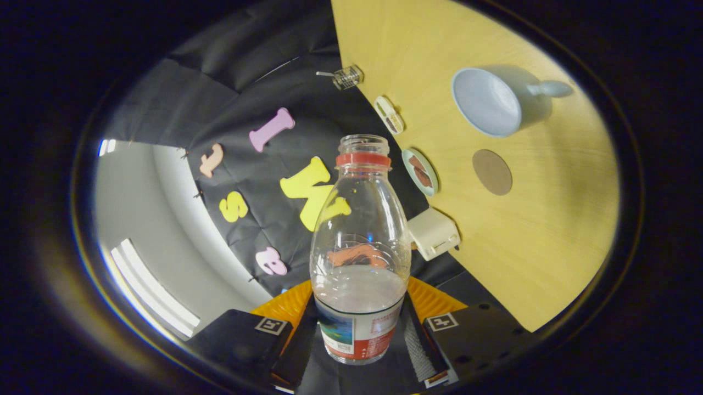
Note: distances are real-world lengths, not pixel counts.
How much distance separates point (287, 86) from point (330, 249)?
1066mm

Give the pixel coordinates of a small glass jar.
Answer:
[347,76]

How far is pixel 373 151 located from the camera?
0.314ft

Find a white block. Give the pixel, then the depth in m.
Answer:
[434,232], 0.540 m

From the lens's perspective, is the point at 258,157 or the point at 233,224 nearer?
the point at 258,157

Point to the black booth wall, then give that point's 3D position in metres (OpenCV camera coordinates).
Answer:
(247, 99), at (-0.666, -0.746, 0.766)

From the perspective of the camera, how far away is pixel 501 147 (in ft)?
0.603

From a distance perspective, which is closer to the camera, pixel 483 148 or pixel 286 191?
pixel 483 148

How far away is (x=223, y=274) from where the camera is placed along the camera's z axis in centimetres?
136.3

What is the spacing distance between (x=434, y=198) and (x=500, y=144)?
0.542 m

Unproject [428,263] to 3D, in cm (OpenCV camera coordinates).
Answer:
(40.8, 37.8, 90.7)

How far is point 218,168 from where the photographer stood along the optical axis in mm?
952

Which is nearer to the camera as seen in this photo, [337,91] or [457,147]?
[457,147]

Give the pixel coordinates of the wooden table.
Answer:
(548, 230)

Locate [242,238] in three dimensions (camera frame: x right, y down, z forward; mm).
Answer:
(-819, 280, 1092)

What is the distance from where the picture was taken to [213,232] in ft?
3.945

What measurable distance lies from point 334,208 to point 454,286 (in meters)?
1.070

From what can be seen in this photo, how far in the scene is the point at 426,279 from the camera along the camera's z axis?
94.2 cm

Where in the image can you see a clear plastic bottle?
(360, 241)

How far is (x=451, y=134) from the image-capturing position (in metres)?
0.302

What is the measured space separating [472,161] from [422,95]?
188 mm

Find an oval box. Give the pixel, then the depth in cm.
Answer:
[389,114], 50.8 cm

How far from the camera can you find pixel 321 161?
832 millimetres
